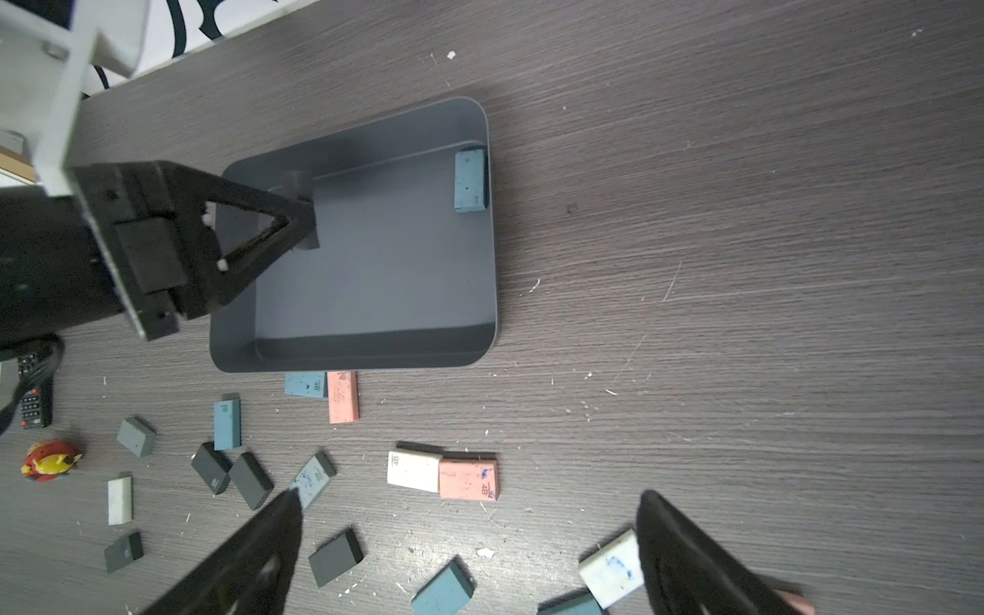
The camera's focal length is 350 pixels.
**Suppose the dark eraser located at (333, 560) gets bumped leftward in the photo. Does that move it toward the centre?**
No

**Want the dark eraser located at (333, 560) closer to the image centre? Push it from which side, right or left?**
Left

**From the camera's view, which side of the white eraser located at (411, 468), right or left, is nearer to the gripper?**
Right

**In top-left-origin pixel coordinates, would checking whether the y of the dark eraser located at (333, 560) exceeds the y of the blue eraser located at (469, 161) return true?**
Yes

